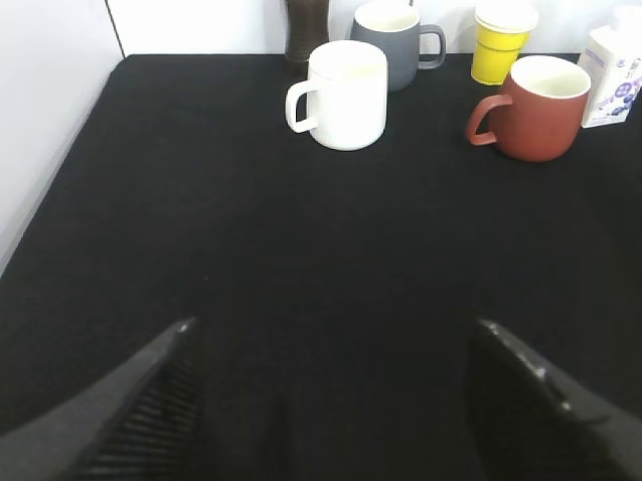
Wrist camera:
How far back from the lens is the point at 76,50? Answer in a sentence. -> The estimated depth of the point at 76,50 from the camera is 57.3 cm.
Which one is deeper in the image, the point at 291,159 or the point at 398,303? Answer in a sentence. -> Given the point at 398,303 and the point at 291,159, the farther one from the lens is the point at 291,159.
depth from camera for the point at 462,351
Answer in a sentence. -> Judging by eye, the point at 462,351 is 36.5 cm from the camera.
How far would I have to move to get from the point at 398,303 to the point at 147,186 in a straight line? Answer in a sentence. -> The segment joining the point at 398,303 and the point at 147,186 has a length of 27.1 cm.
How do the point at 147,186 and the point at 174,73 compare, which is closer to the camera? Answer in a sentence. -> When the point at 147,186 and the point at 174,73 are compared by distance to the camera, the closer is the point at 147,186.
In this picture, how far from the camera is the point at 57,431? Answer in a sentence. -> The picture puts the point at 57,431 at a depth of 7.4 cm.
